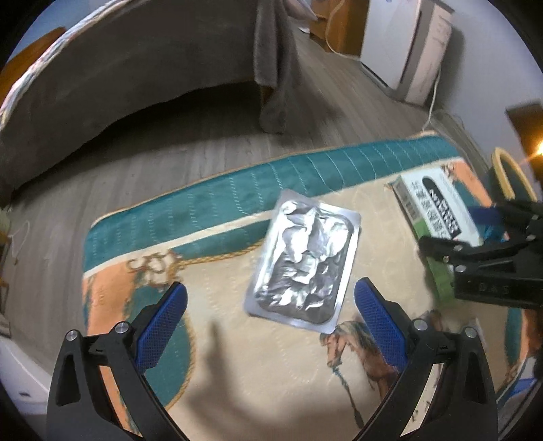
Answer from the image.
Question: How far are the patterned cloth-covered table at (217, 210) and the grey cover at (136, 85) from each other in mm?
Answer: 542mm

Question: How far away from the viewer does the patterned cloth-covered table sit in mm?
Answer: 162mm

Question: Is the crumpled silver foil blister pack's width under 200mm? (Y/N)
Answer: Y

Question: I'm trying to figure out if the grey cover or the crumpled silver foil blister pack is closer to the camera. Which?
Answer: The crumpled silver foil blister pack

